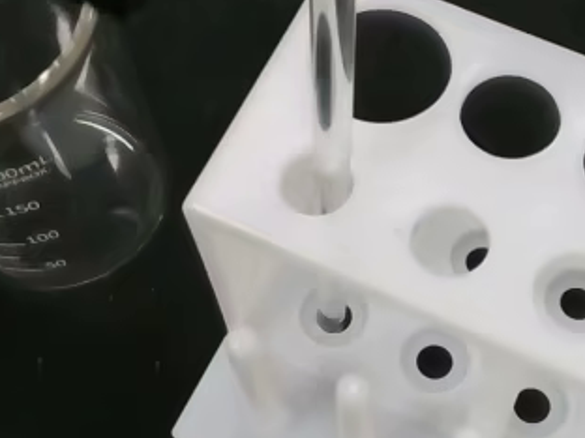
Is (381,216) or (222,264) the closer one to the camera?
(381,216)

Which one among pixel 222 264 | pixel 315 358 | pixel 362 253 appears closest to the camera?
pixel 362 253

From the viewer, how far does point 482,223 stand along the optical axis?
9.18 inches

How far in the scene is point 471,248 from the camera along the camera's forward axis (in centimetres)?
24.1

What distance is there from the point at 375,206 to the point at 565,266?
0.041 metres

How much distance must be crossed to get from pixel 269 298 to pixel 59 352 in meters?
0.063

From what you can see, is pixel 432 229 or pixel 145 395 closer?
pixel 432 229

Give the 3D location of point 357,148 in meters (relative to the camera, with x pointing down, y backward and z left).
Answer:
(-0.015, -0.241, -0.014)

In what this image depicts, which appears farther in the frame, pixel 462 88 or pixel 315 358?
pixel 315 358

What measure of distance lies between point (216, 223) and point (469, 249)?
54mm

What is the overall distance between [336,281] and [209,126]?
0.125 meters

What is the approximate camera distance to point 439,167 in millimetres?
237

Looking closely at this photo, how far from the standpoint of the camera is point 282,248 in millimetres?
233

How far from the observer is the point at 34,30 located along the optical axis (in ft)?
0.988

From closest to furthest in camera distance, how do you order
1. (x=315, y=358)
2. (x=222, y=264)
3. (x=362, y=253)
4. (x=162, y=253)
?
(x=362, y=253) → (x=222, y=264) → (x=315, y=358) → (x=162, y=253)

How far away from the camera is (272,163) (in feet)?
0.792

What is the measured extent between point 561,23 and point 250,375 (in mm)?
167

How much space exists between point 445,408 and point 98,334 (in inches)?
3.86

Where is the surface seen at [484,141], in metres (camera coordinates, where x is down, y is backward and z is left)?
(-0.017, -0.251, -0.042)

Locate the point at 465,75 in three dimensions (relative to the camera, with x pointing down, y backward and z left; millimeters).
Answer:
(-31, -247, -38)

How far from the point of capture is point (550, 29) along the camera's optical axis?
35.4cm

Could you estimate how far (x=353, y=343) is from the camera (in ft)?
1.016

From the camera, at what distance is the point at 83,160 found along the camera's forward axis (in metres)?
0.276
